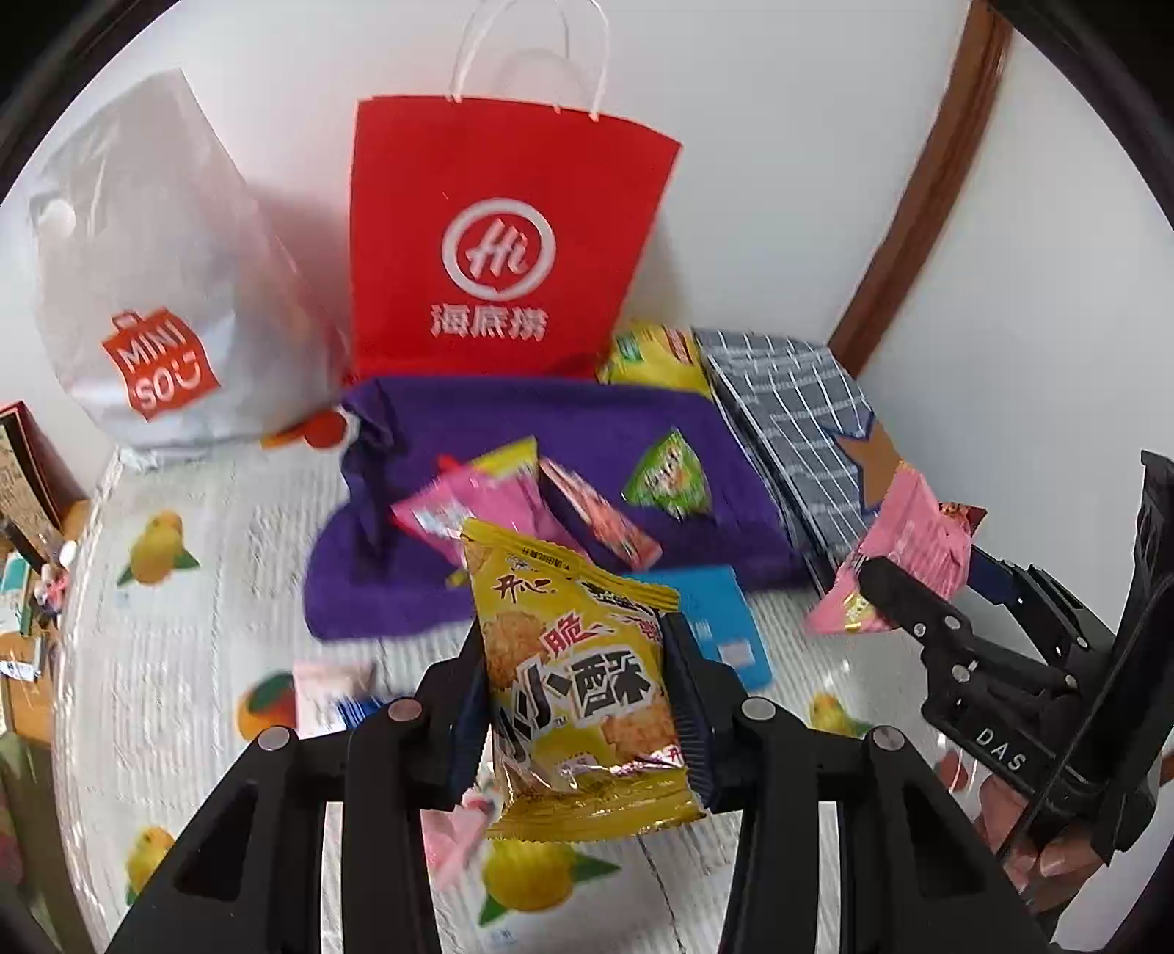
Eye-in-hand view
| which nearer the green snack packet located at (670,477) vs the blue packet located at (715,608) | The blue packet. |
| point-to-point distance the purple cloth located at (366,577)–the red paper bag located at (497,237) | 10 inches. |
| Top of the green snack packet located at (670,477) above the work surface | 2 inches. |
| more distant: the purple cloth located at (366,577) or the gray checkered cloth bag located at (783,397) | The gray checkered cloth bag. |
